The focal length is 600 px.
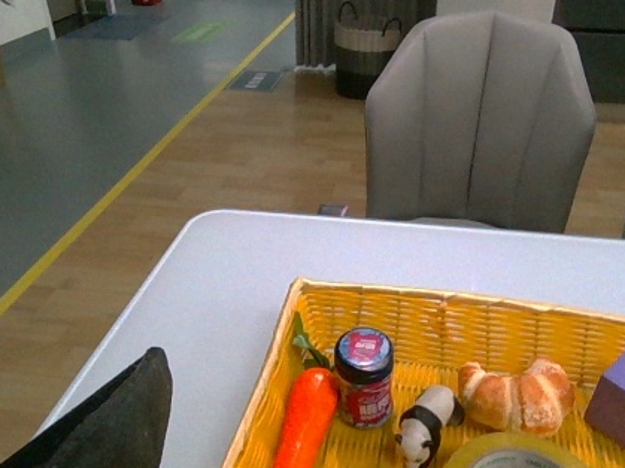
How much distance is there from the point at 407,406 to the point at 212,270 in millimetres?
331

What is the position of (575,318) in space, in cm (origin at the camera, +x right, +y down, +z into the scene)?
(24.2, 7.8, 53.0)

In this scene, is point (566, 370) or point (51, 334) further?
point (51, 334)

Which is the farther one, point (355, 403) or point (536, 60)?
point (536, 60)

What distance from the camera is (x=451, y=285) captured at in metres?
0.703

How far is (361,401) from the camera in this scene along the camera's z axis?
1.555 ft

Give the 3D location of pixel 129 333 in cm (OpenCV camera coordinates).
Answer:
(-19.7, 10.7, 65.2)

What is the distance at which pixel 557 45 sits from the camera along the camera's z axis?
0.964 m

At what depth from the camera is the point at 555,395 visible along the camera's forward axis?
46.8cm

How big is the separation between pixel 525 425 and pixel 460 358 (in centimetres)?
10.8

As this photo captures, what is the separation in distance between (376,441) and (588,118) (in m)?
0.708

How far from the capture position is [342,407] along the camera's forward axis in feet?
1.630

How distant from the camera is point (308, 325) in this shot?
56.1 centimetres

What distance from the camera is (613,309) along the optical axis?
649 mm

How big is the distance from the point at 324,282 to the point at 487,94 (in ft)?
1.969

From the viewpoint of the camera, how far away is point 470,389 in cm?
49.2

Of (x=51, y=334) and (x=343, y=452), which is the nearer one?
(x=343, y=452)

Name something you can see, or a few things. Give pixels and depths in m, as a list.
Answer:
- grey chairs (478, 122): 1.033 m
